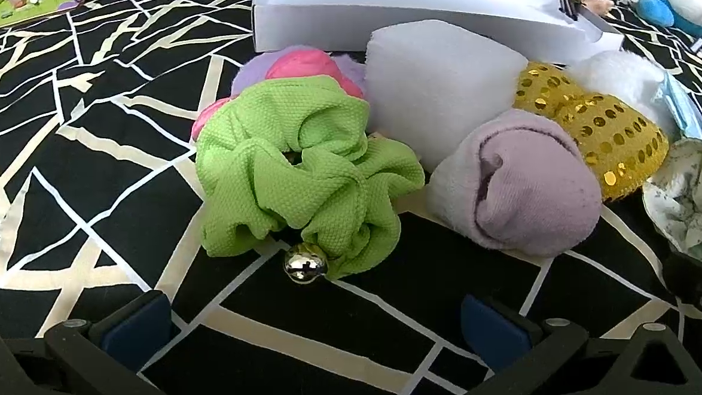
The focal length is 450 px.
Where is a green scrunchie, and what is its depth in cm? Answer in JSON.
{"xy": [298, 182], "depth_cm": 13.7}
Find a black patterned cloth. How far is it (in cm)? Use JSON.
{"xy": [23, 146], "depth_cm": 22.2}
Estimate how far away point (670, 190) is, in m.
0.172
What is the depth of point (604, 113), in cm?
17.8
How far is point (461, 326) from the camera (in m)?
0.147
